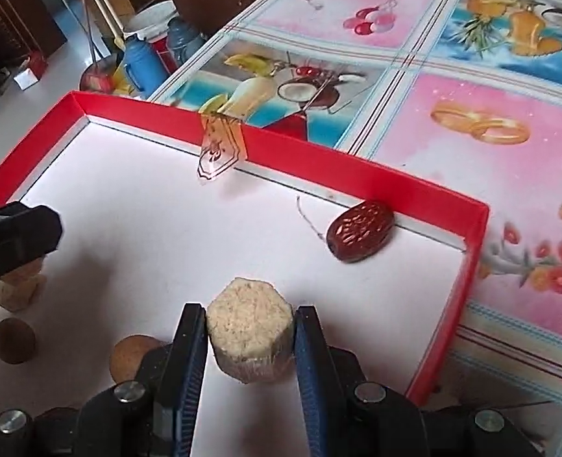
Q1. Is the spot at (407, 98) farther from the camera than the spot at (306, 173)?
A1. Yep

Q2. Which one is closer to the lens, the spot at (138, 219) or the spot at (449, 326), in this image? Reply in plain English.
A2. The spot at (449, 326), I think.

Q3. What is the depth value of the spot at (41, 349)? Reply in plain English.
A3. It's about 15.7 centimetres away.

